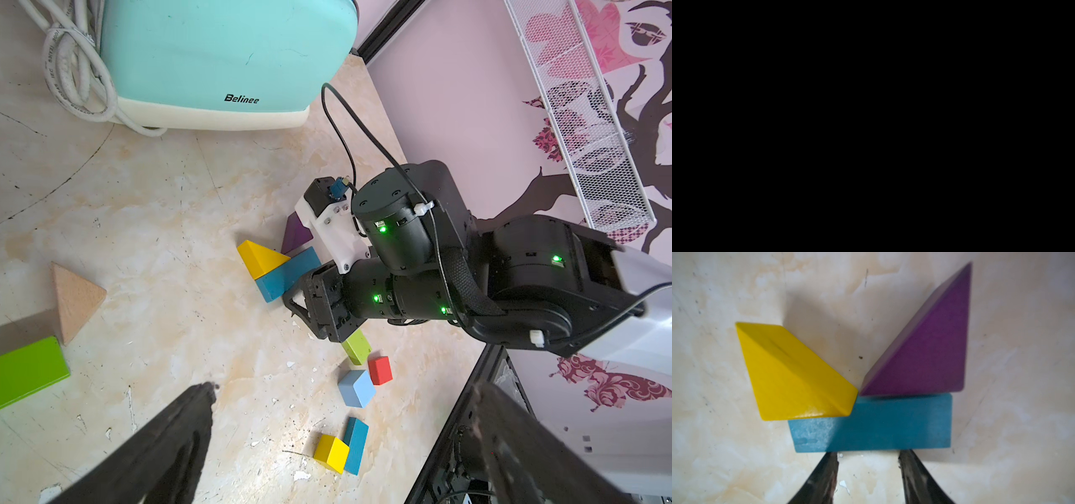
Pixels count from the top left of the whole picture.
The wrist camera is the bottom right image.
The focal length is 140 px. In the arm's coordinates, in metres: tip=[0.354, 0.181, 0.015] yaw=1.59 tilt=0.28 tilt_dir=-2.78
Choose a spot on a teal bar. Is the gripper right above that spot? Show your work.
Teal bar: at (881, 426)
Going straight down, the gripper lands at: (870, 451)
Offset right in the image ≈ 0.007 m
Offset up in the image ≈ 0.028 m
Image right, in the arm's axes = (cos(yaw), sin(yaw)) = (cos(1.59), sin(1.59)) = (-0.019, 1.000)
Image up, in the arm's axes = (-sin(yaw), cos(yaw)) = (-1.000, -0.019)
Move = offset right · image right + offset up · image up = 0.007 · (-0.019, 1.000) + 0.028 · (-1.000, -0.019) = (-0.028, 0.006) m
Goal = tip + move = (0.354, 0.181) + (-0.028, 0.006) = (0.326, 0.187) m
Distance to move = √((-0.028)² + 0.006²) = 0.029 m
Lined up (within 0.02 m)? 0.029 ≥ 0.02, so no
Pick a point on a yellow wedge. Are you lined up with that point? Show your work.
Yellow wedge: at (793, 376)
Going straight down, the gripper lands at: (870, 451)
Offset right in the image ≈ -0.030 m
Offset up in the image ≈ 0.056 m
Image right, in the arm's axes = (cos(yaw), sin(yaw)) = (cos(1.59), sin(1.59)) = (-0.019, 1.000)
Image up, in the arm's axes = (-sin(yaw), cos(yaw)) = (-1.000, -0.019)
Move = offset right · image right + offset up · image up = -0.030 · (-0.019, 1.000) + 0.056 · (-1.000, -0.019) = (-0.055, -0.031) m
Goal = tip + move = (0.354, 0.181) + (-0.055, -0.031) = (0.299, 0.150) m
Distance to move = √((-0.055)² + (-0.031)²) = 0.063 m
Lined up (within 0.02 m)? 0.063 ≥ 0.02, so no
